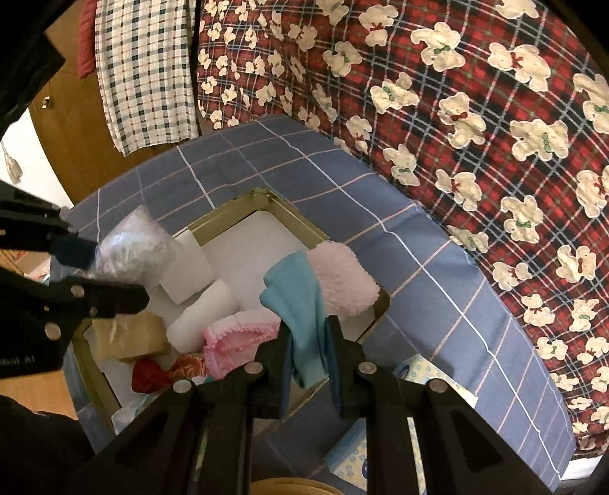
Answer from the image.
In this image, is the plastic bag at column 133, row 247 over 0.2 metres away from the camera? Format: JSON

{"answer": false}

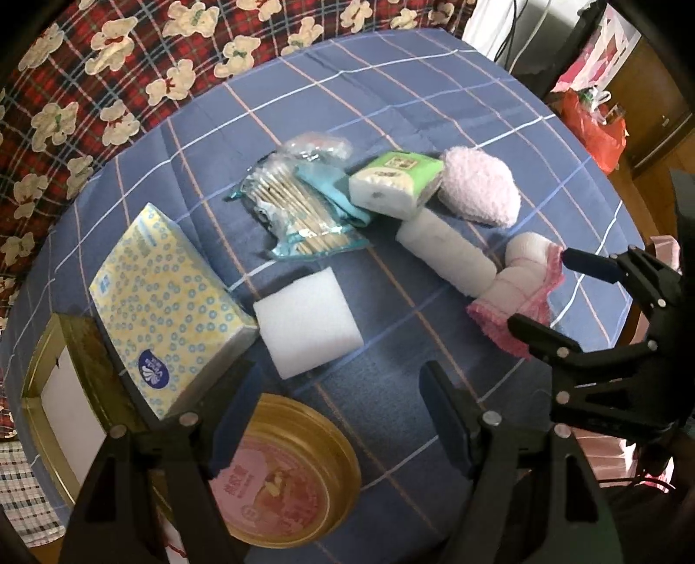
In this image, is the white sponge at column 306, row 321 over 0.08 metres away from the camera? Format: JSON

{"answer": true}

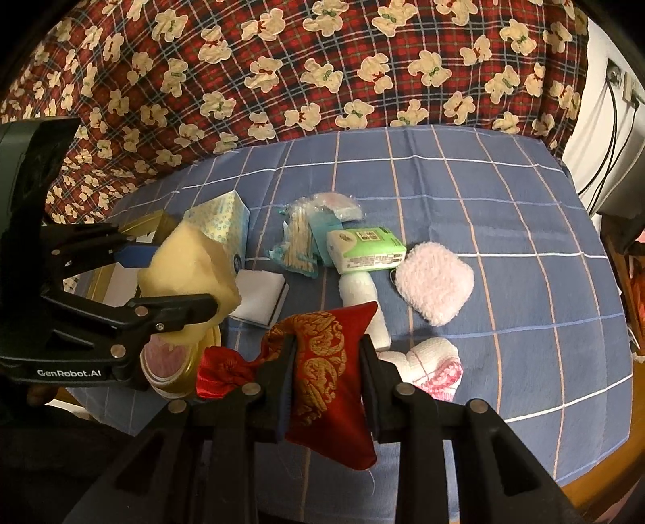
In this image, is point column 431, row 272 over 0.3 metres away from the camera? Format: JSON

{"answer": false}

